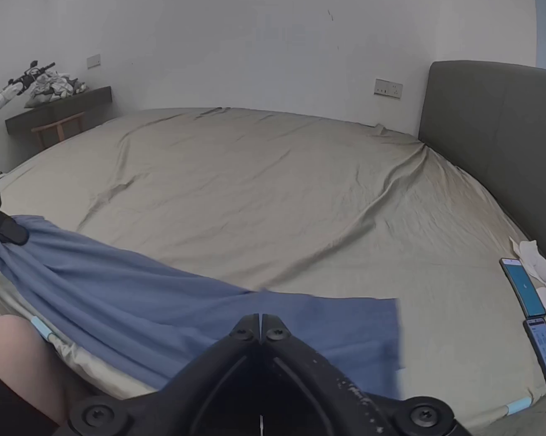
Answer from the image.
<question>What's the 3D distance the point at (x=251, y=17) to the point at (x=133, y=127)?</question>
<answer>approx. 36.9 inches</answer>
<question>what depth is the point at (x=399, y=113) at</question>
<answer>approx. 49.5 inches</answer>
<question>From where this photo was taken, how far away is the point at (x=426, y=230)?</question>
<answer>approx. 17.5 inches</answer>
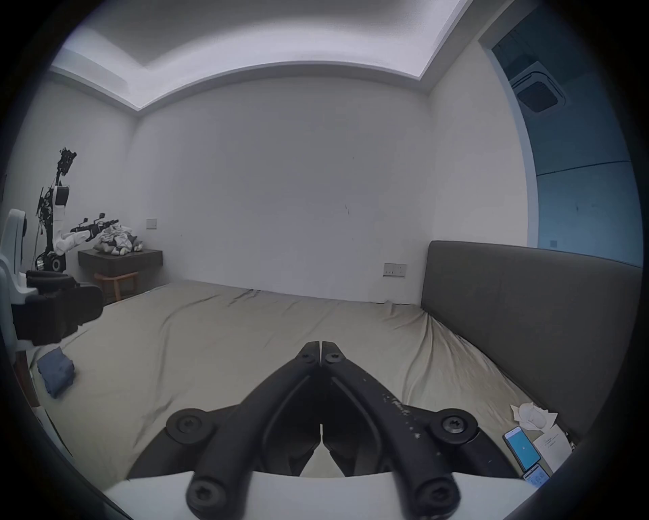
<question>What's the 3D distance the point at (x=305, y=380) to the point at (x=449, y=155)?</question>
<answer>approx. 60.8 inches</answer>
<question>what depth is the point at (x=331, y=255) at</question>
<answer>approx. 52.8 inches</answer>
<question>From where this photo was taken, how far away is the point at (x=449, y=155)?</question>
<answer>approx. 41.0 inches</answer>
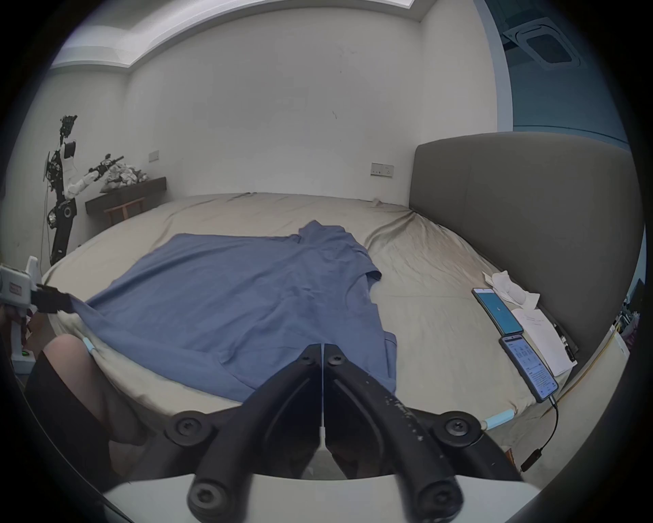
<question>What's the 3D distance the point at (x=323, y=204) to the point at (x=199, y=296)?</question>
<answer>approx. 36.9 inches</answer>
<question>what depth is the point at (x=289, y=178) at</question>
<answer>approx. 54.7 inches</answer>
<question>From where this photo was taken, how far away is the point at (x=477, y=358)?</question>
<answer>approx. 8.9 inches</answer>
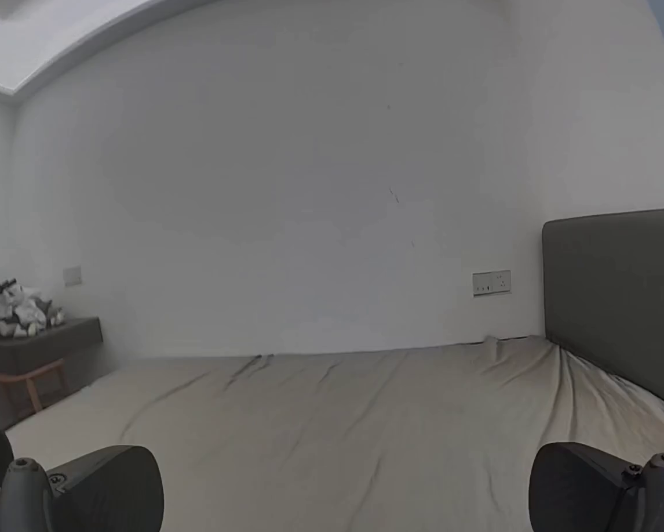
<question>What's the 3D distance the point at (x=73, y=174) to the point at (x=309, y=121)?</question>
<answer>approx. 55.9 inches</answer>
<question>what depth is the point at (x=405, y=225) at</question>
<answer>approx. 52.0 inches</answer>
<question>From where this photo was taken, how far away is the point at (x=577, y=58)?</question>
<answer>approx. 31.4 inches</answer>
